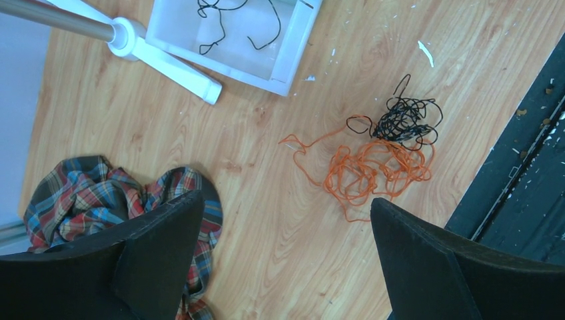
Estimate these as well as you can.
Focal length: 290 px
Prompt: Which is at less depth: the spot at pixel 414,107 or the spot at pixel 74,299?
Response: The spot at pixel 74,299.

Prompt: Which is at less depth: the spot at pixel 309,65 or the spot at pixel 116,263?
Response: The spot at pixel 116,263.

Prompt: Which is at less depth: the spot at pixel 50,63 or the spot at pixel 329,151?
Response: The spot at pixel 329,151.

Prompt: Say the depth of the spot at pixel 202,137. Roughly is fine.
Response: 43 centimetres.

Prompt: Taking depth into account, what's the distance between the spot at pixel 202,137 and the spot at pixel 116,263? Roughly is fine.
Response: 37 centimetres.

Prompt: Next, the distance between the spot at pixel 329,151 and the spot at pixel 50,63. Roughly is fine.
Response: 53 centimetres.

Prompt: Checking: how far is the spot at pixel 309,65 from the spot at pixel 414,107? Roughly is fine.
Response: 14 centimetres.

